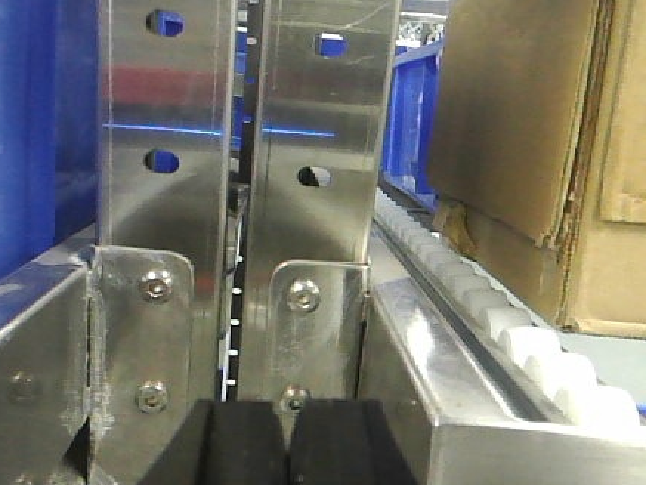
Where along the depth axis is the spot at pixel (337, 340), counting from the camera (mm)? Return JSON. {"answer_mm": 292}
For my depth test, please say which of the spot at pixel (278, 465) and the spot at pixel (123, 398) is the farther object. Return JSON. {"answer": "spot at pixel (123, 398)"}
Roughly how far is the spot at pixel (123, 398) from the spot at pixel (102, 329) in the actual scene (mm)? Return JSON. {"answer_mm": 29}
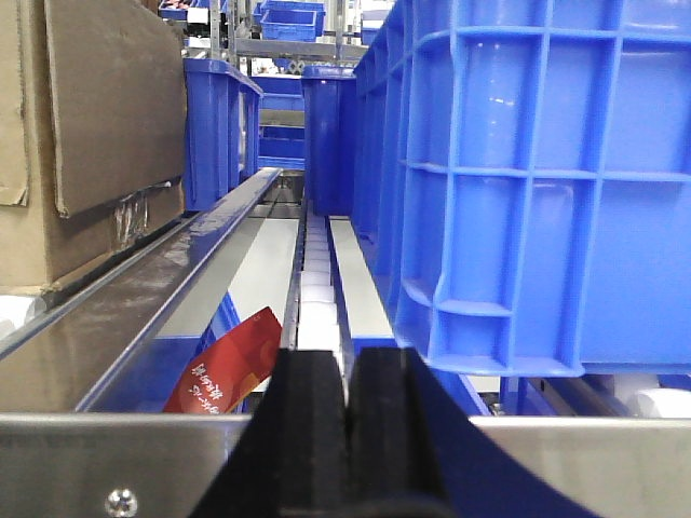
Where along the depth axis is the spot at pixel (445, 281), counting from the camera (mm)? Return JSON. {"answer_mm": 216}
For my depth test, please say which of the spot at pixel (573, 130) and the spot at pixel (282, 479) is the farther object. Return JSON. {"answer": "spot at pixel (573, 130)"}
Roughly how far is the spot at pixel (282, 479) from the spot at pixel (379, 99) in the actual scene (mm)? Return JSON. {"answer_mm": 341}
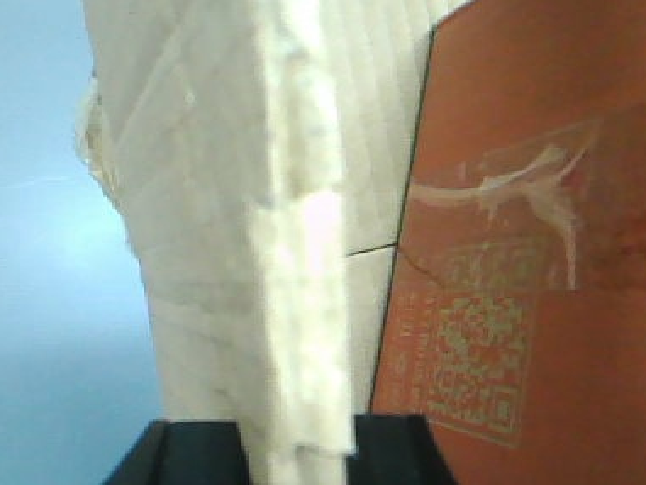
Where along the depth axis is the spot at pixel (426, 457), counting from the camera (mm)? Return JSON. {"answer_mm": 96}
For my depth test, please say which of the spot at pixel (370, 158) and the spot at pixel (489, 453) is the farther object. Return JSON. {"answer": "spot at pixel (370, 158)"}
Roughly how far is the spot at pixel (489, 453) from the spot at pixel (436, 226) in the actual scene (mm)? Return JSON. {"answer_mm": 70}
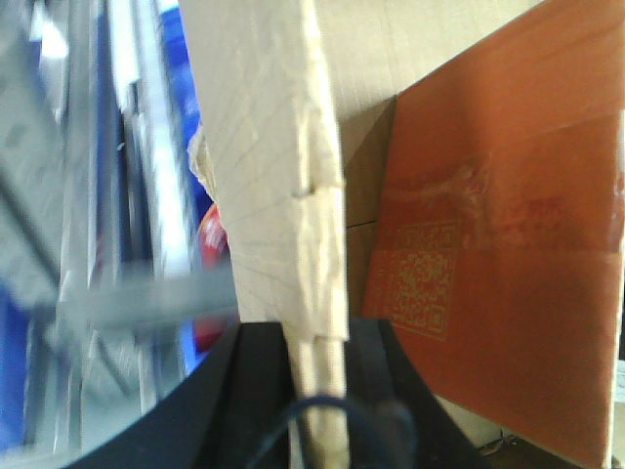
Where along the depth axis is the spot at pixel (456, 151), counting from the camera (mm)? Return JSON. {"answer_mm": 242}
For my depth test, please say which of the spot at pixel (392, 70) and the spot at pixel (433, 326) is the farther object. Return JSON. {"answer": "spot at pixel (392, 70)"}
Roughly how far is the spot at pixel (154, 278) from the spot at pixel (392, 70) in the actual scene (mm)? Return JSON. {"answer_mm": 248}
